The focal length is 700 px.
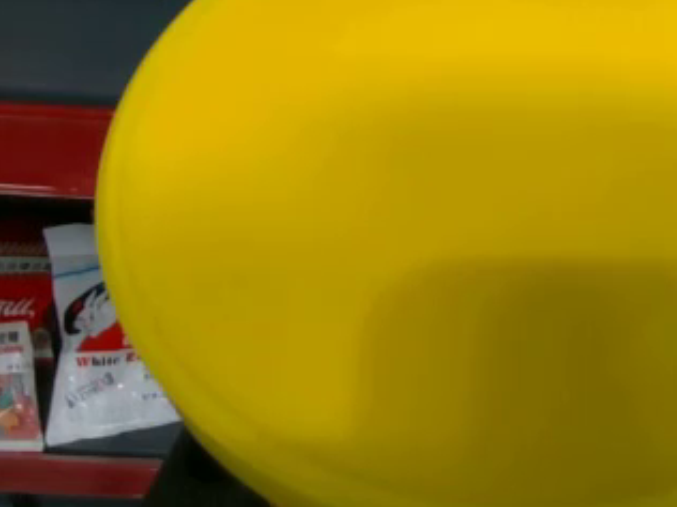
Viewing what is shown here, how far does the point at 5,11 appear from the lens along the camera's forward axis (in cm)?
35.4

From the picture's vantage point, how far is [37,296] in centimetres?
70.2

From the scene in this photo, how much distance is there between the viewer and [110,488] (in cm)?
66.6

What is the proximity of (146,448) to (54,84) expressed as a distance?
425 millimetres

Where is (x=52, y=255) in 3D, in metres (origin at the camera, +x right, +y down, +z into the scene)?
(-0.284, 0.004, 0.721)

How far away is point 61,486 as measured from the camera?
0.666 metres

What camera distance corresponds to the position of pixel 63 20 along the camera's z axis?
0.351 meters

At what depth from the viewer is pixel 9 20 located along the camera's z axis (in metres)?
0.350

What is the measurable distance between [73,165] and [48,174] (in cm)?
1.2

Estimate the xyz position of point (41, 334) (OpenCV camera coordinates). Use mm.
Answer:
(-283, 79, 688)

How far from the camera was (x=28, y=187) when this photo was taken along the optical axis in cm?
32.3

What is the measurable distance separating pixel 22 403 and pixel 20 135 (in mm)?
429

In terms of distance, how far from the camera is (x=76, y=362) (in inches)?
26.53

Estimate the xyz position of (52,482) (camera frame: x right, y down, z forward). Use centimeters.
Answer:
(-26.8, 21.7, 66.5)

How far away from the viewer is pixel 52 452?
65.7 cm
